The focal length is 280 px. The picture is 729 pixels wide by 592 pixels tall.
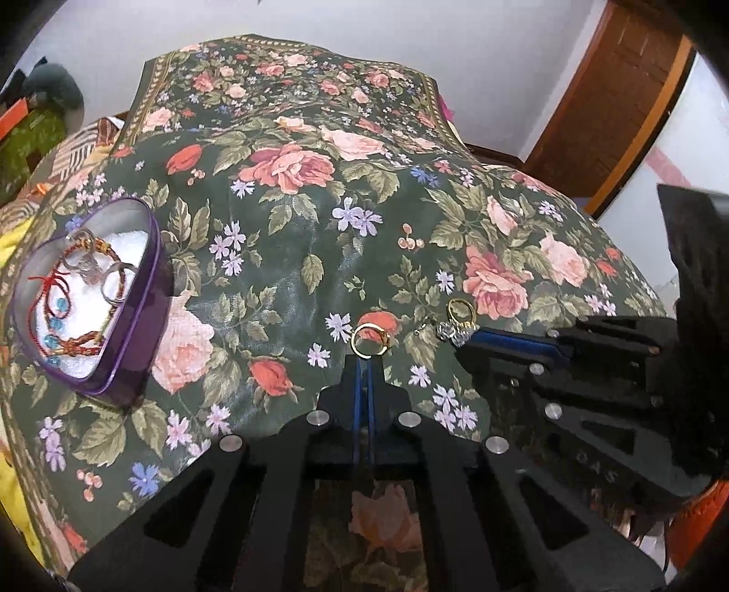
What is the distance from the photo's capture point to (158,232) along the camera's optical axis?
0.107 m

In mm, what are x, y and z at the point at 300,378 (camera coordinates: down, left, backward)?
(37, 28, -116)

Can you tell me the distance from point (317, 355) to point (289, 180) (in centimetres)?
10.1

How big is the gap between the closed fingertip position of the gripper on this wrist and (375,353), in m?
0.009

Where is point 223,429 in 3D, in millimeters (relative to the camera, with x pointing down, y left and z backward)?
(55, 57, -93)

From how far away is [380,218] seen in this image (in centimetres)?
15.9

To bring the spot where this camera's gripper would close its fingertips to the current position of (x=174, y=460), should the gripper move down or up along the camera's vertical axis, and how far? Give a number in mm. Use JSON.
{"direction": "down", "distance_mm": 32}

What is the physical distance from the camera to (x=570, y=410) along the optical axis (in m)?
0.076

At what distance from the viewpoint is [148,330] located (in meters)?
0.093

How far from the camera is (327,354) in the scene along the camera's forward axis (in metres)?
0.129

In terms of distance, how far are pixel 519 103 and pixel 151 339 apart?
2202 millimetres

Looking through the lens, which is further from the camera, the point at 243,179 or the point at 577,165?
the point at 577,165

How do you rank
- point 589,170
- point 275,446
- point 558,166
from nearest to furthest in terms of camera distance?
point 275,446, point 589,170, point 558,166

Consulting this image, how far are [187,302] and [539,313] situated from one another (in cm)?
20.9

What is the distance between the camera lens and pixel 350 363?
0.114 metres

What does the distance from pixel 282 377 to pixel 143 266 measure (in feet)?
0.255

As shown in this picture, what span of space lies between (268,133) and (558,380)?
0.766 ft

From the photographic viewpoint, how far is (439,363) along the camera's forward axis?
0.140m

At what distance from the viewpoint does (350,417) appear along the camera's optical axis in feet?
0.265

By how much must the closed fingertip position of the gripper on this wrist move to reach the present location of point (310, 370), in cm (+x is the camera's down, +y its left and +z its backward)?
(0.0, 2.4, 1.0)

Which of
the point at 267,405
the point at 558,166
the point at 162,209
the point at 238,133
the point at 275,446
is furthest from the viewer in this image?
the point at 558,166

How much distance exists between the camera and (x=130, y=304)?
7.9 centimetres

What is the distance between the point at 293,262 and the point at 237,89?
489mm

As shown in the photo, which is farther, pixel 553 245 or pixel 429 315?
pixel 553 245

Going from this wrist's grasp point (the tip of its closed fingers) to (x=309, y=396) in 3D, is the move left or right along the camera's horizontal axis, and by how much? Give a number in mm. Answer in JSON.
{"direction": "left", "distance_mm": 24}

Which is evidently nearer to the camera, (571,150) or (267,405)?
(267,405)

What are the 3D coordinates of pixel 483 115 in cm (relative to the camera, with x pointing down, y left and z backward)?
(-118.8, -79.0, -147.9)
